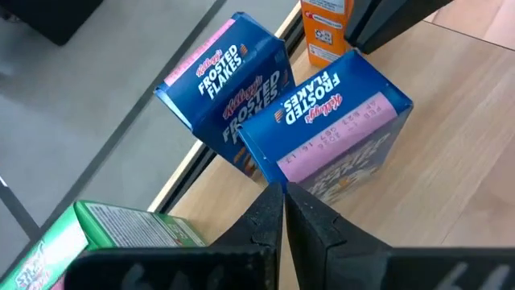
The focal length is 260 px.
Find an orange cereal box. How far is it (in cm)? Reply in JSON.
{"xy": [326, 13], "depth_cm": 19.6}
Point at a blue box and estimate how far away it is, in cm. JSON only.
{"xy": [233, 76], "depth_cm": 13.9}
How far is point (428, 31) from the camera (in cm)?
25.1
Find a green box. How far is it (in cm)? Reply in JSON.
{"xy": [95, 225], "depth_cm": 13.3}
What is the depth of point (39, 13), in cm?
174.0
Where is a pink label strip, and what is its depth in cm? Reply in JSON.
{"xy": [372, 113], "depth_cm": 10.9}
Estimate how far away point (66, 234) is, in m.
0.13
